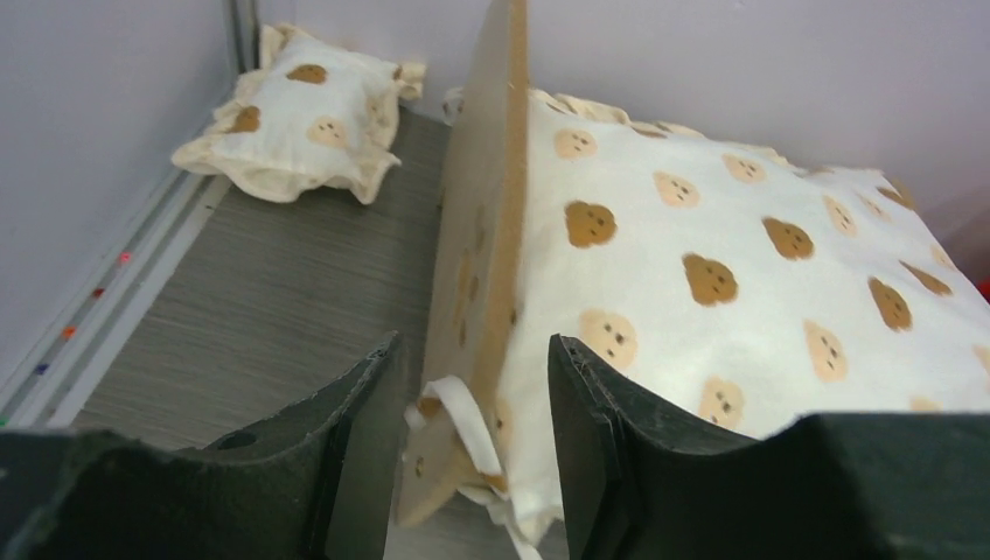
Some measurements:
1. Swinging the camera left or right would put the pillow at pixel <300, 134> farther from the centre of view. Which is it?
Right
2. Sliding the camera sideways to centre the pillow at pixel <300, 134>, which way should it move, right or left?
Left
